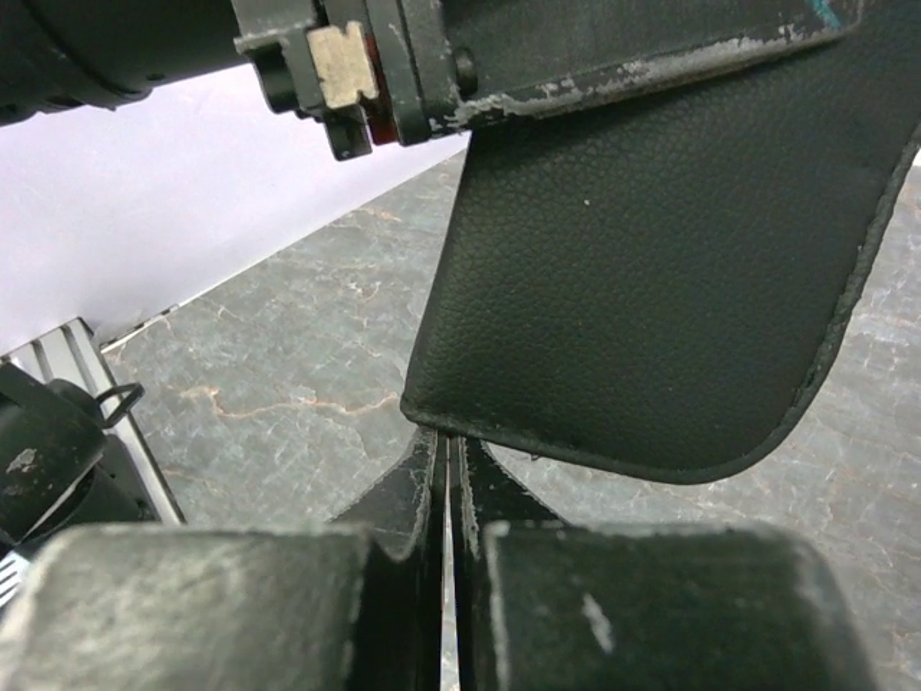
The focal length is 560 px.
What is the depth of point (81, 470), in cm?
31.5
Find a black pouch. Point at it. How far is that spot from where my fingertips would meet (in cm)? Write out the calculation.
Where the fingertips would meet: at (450, 425), depth ≈ 14.9 cm
Black pouch: at (656, 259), depth ≈ 11.5 cm
Forward = object depth - fingertip depth = 11.5 - 14.9 = -3.4 cm
Right of the fingertips ≈ 4.3 cm
Down from the fingertips ≈ -3.9 cm
Total distance = sqrt(forward^2 + right^2 + down^2) = sqrt((-3.4)^2 + 4.3^2 + (-3.9)^2) = 6.7 cm
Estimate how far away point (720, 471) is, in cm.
12.8
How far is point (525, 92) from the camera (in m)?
0.095
